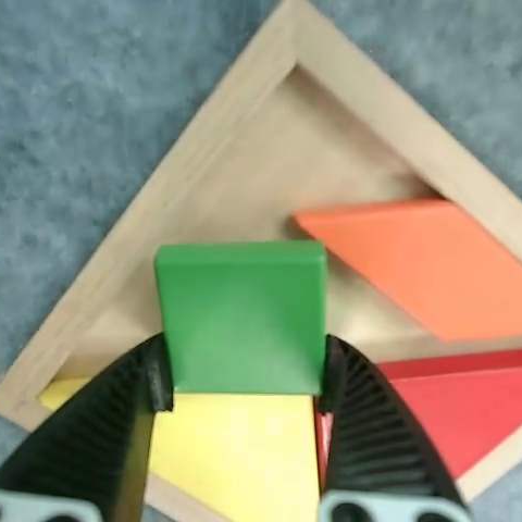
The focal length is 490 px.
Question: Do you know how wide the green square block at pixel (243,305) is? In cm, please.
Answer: 3.5 centimetres.

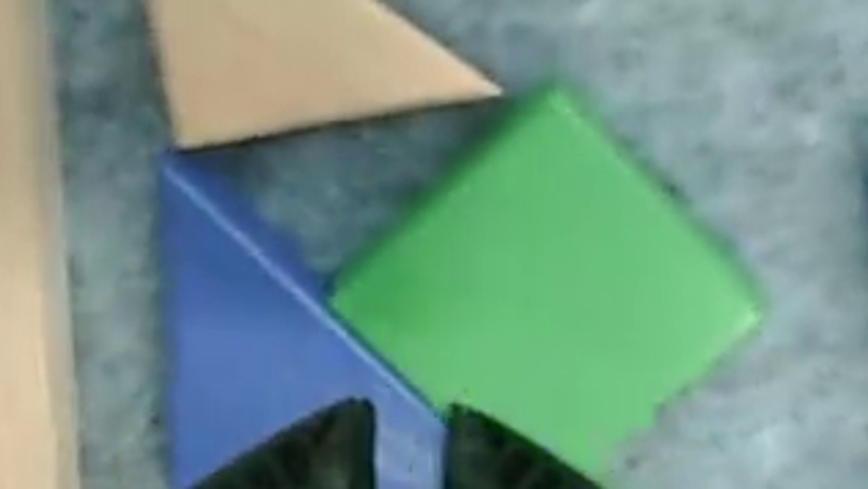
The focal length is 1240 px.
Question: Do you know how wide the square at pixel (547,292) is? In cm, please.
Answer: 3.5 centimetres.

